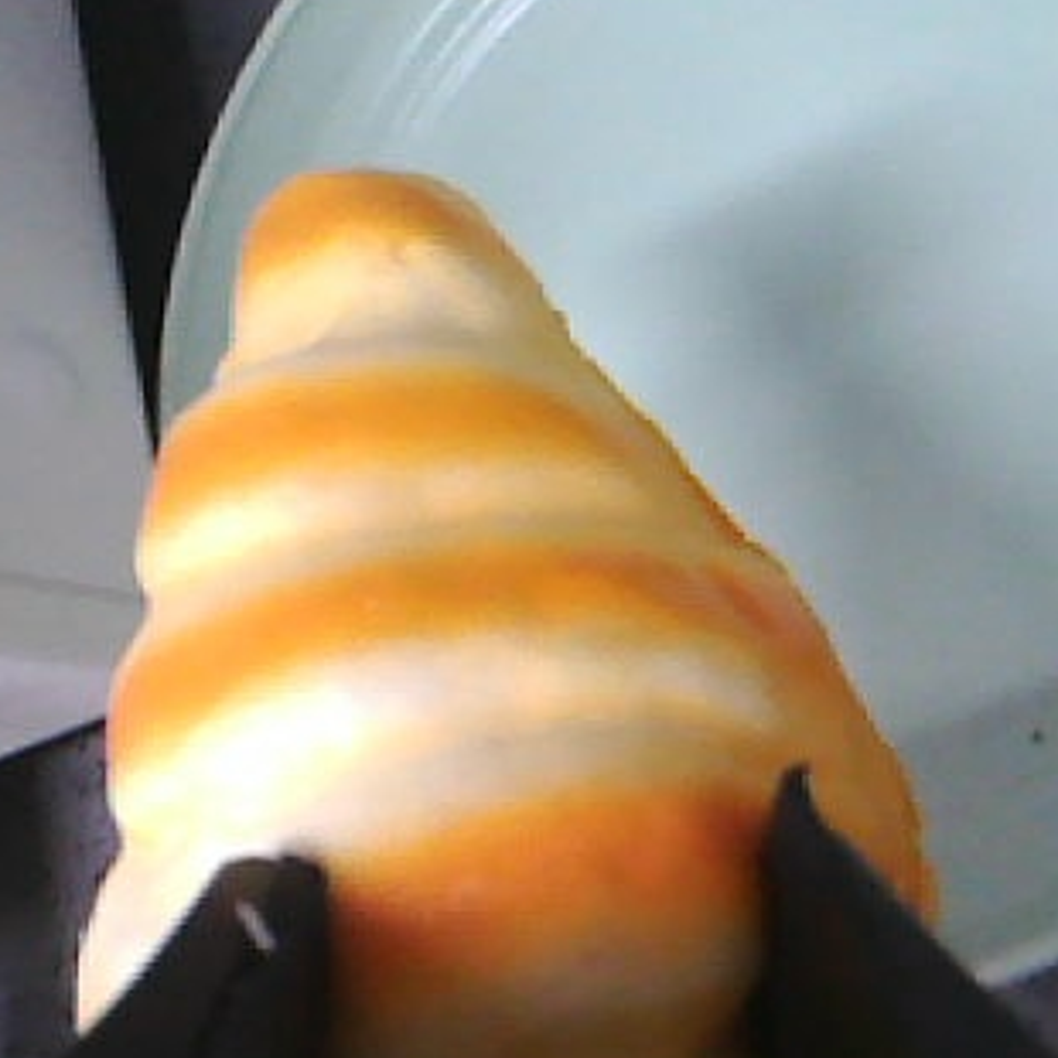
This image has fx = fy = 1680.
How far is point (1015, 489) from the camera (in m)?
0.226
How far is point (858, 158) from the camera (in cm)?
24.8
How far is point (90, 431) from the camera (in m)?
0.262
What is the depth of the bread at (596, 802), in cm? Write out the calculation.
Actual size ≈ 6.2 cm
Edges: (110, 746), (917, 839)
Size in pixels = √((917 − 110)² + (839 − 746)²) = 812 px
Distance from the camera = focal length × actual size / size in pixels = 1680 × 6.2 / 812 = 12.8 cm
